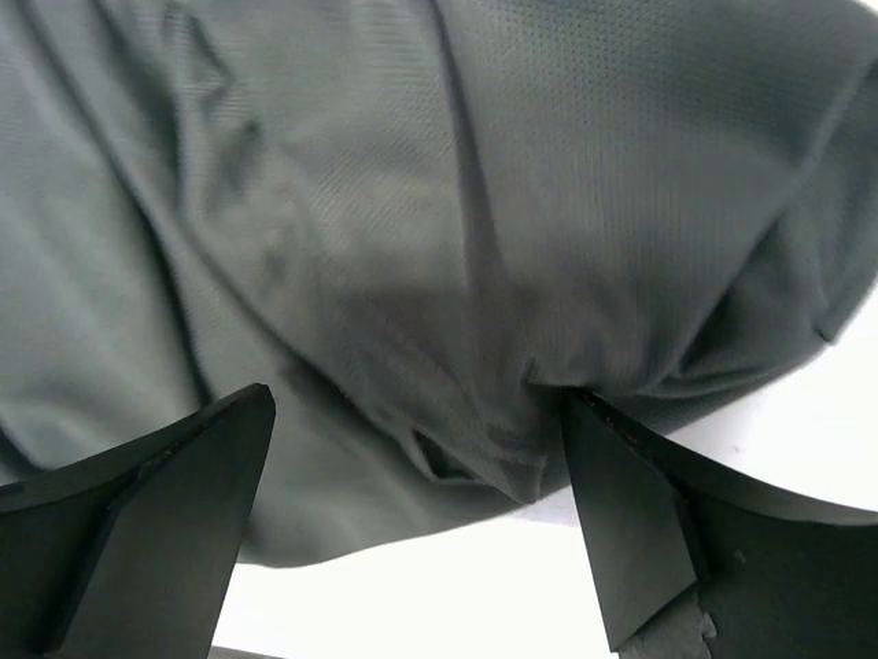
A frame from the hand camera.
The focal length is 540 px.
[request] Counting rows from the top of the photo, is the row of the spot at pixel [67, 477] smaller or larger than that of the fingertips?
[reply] larger
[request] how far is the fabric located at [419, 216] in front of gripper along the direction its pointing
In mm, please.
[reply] 17
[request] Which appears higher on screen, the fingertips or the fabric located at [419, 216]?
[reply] the fabric located at [419, 216]
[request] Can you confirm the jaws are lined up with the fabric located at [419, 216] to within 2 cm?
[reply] no
